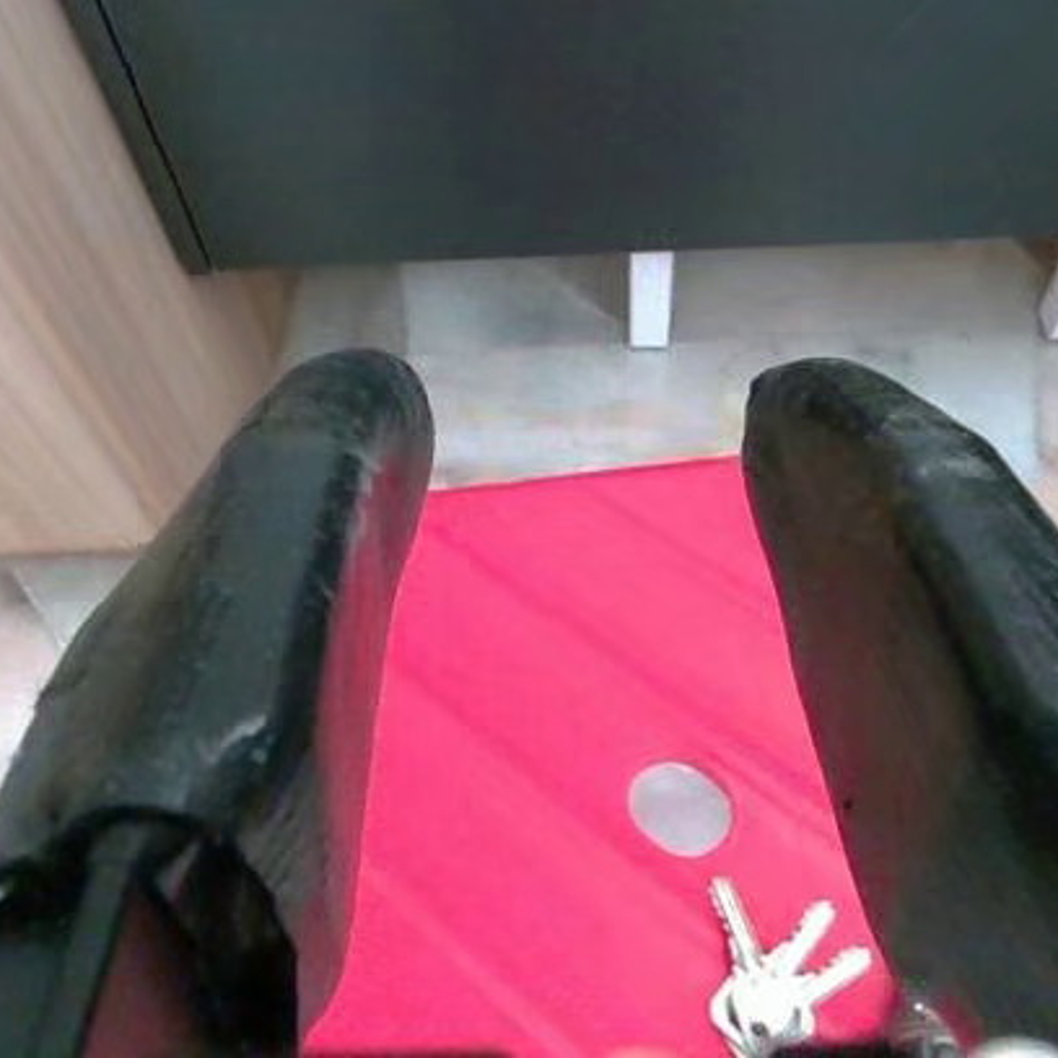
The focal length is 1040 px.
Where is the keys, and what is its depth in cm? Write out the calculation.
Pixel: (776, 981)
Edge pixels: (729, 968), (867, 968)
Size in the image = 867 - 729 = 138 px
Physical size ≈ 3.9 cm
Depth = focal length × physical size / size in the image = 1040 × 3.9 / 138 = 29.4 cm
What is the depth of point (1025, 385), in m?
0.995
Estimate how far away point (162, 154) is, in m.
0.682
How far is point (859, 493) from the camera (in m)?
0.074
